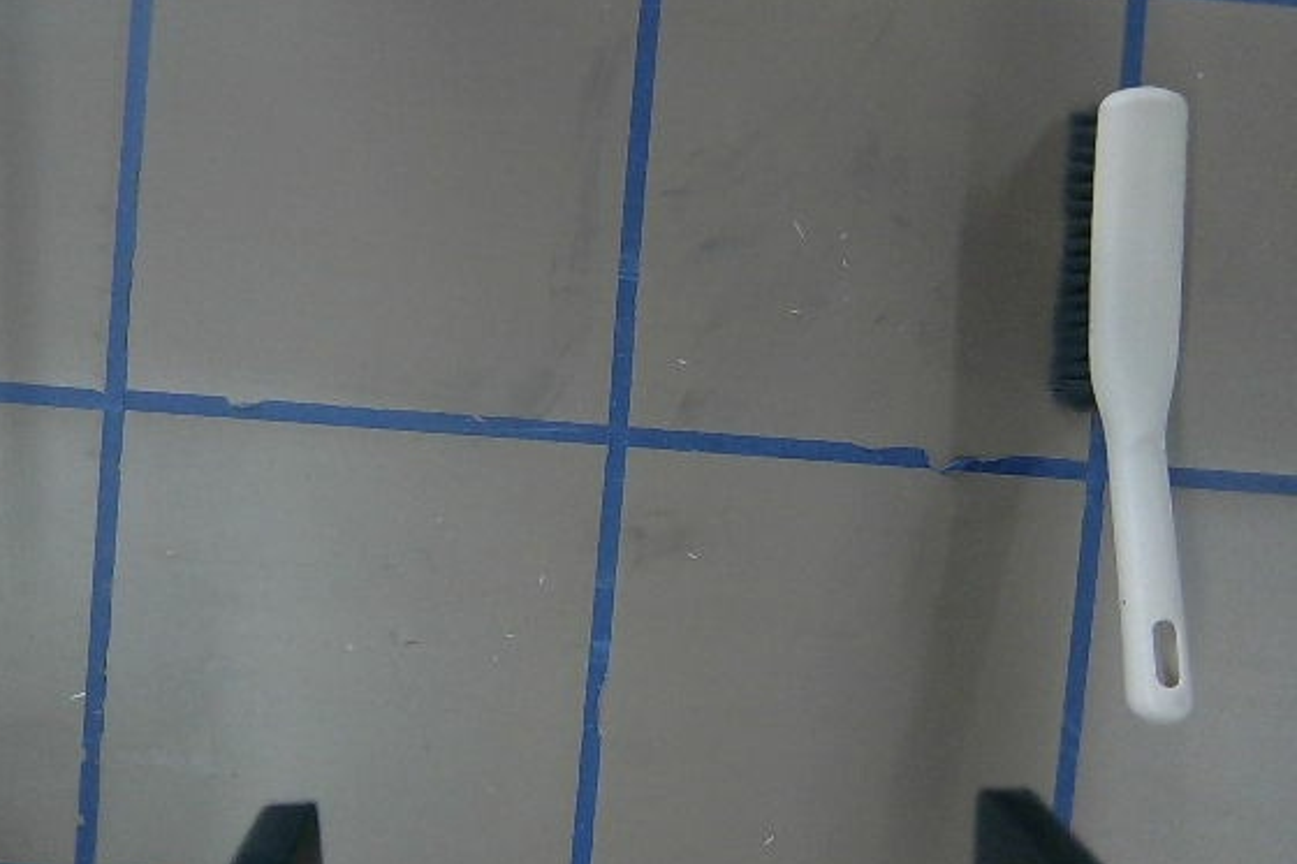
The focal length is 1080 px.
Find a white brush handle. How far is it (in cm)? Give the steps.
Location: (1140, 119)
Edge pixels: (1137, 89), (1140, 714)
Span in pixels = sqrt((1140 - 1137)^2 + (714 - 89)^2) = 625 px
Physical span ≈ 26.9 cm
Distance from the camera = focal length * physical span / span in pixels = 1080 * 26.9 / 625 = 46.5 cm
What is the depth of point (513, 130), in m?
0.515
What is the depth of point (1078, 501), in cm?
52.8
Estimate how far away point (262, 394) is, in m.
0.519
